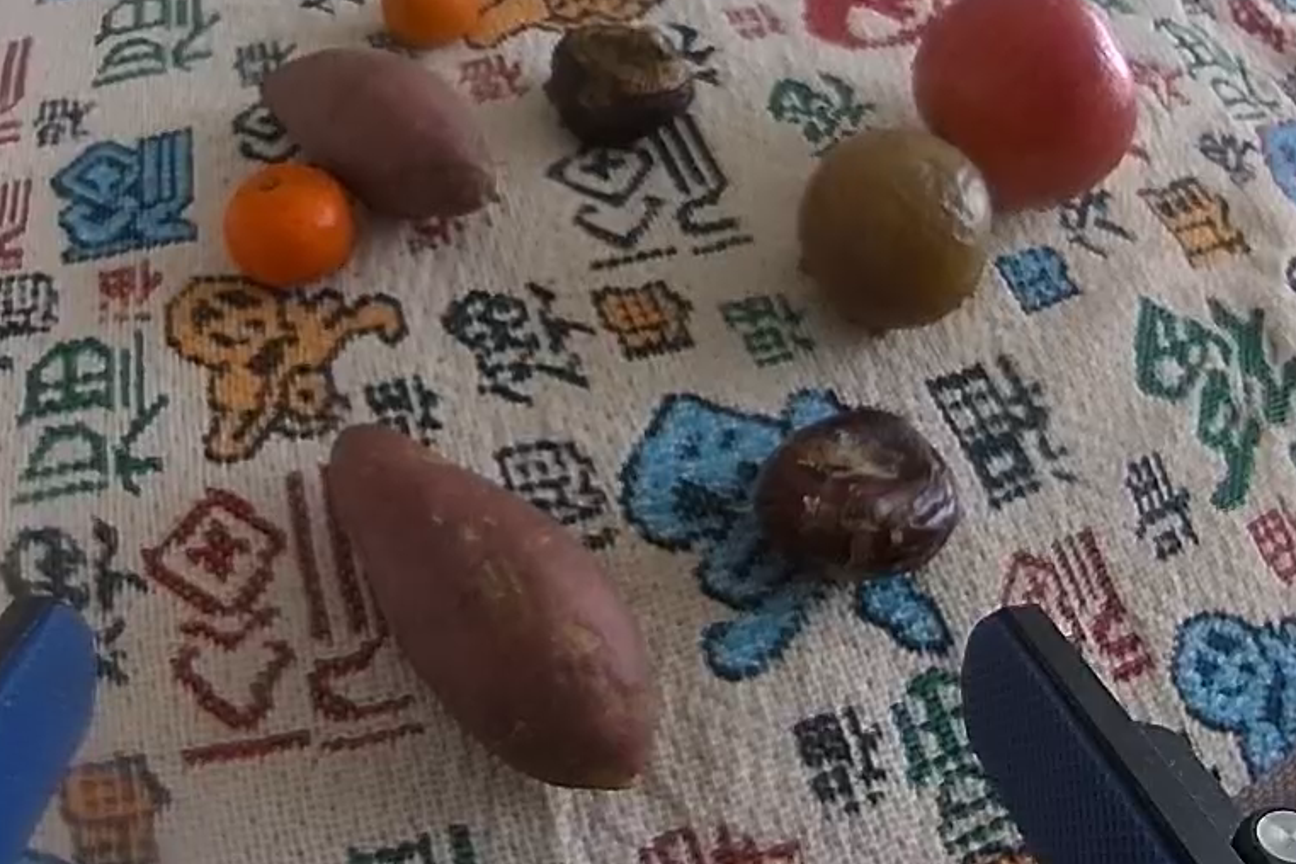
Quick check: width of the small orange @ x=284, y=221, in mm? Digits only. Answer: 34
Could you check which is nearer to the camera, the dark fruit @ x=852, y=499 or the dull olive-green round fruit @ x=890, y=206? Answer: dark fruit
Which is the closer of the two, the small orange @ x=284, y=221 or the sweet potato @ x=502, y=613? Answer: sweet potato
width of the sweet potato @ x=502, y=613, in mm? Digits only. Answer: 37
How much is the distance from the dark fruit @ x=852, y=499 to the small orange @ x=284, y=221, in mm? Digits only. Answer: 149
